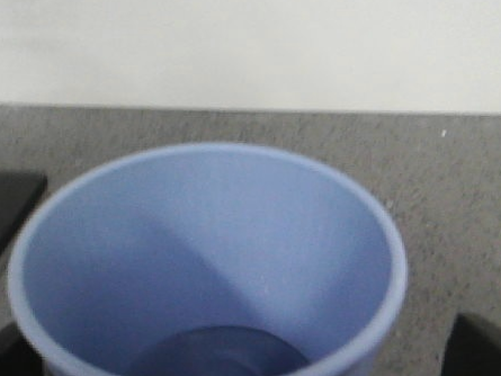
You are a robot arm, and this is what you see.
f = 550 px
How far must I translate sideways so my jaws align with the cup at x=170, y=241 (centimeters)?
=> left: 2.4
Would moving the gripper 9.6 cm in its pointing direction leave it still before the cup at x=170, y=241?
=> no
